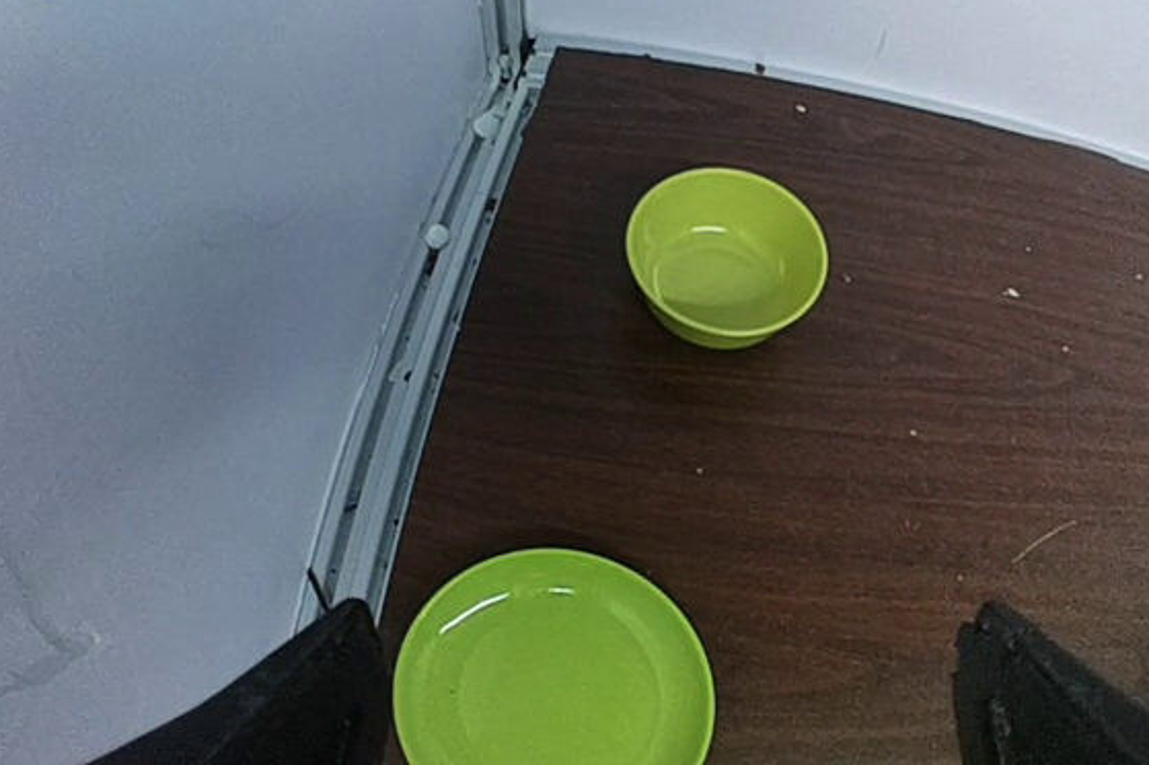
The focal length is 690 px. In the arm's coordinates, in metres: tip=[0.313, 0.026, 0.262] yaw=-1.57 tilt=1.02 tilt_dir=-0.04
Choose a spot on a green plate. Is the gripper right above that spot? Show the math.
Green plate: pixel (549, 657)
Going straight down, the gripper lands at: (632, 688)
Offset right in the image ~ -0.040 m
Offset up in the image ~ 0.014 m
Image right, in the arm's axes = (cos(yaw), sin(yaw)) = (cos(-1.57), sin(-1.57)) = (0.001, -1.000)
Image up, in the arm's axes = (-sin(yaw), cos(yaw)) = (1.000, 0.001)
Move = offset right * image right + offset up * image up = -0.040 * (0.001, -1.000) + 0.014 * (1.000, 0.001) = (0.014, 0.040) m
Target = tip + move = (0.313, 0.026) + (0.014, 0.040) = (0.327, 0.066) m
Length of the move = sqrt(0.014**2 + 0.040**2) = 0.042 m
Lined up (within 0.02 m)? 0.042 >= 0.02, so no
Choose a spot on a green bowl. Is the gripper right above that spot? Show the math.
Green bowl: pixel (726, 249)
Going straight down, the gripper lands at: (632, 688)
Offset right in the image ~ 0.051 m
Offset up in the image ~ 0.253 m
Image right, in the arm's axes = (cos(yaw), sin(yaw)) = (cos(-1.57), sin(-1.57)) = (0.001, -1.000)
Image up, in the arm's axes = (-sin(yaw), cos(yaw)) = (1.000, 0.001)
Move = offset right * image right + offset up * image up = 0.051 * (0.001, -1.000) + 0.253 * (1.000, 0.001) = (0.253, -0.051) m
Target = tip + move = (0.313, 0.026) + (0.253, -0.051) = (0.566, -0.025) m
Length of the move = sqrt(0.253**2 + (-0.051)**2) = 0.258 m
Lined up (within 0.02 m)? 0.258 >= 0.02, so no
